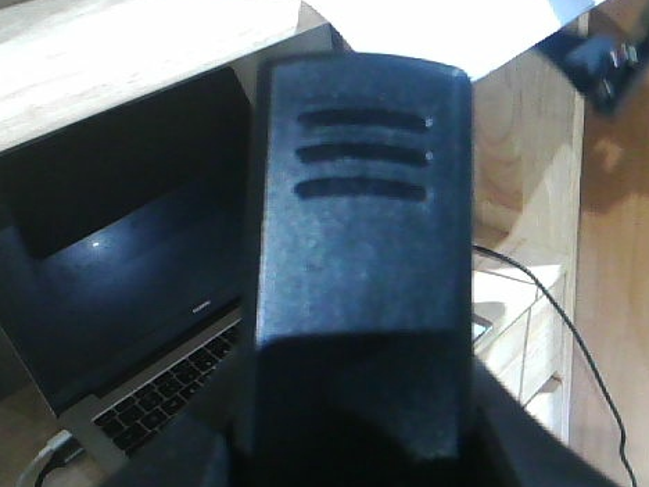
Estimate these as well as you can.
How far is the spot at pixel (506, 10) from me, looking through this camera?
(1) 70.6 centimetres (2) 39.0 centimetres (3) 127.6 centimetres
2

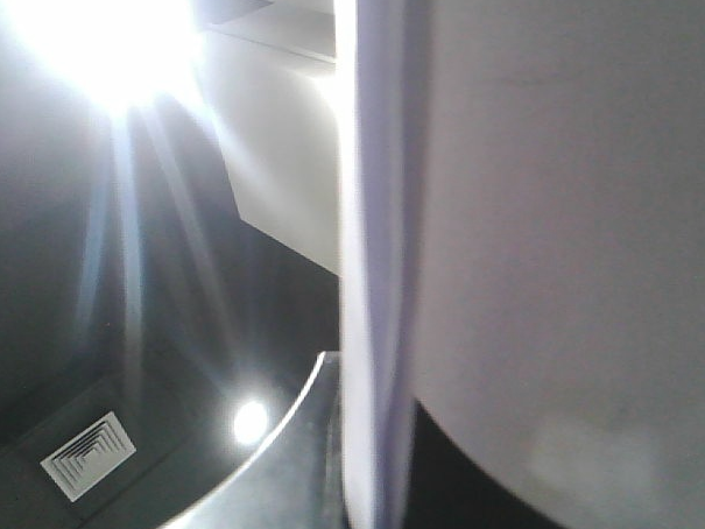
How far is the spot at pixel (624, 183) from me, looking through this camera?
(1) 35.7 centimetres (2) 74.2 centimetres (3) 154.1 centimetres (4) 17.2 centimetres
1

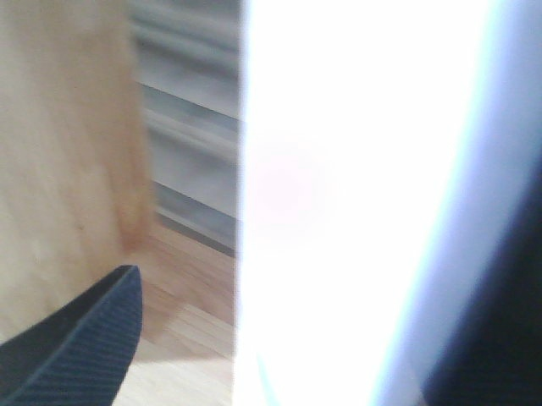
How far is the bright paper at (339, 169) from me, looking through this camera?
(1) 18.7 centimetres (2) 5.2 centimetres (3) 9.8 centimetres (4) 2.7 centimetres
3

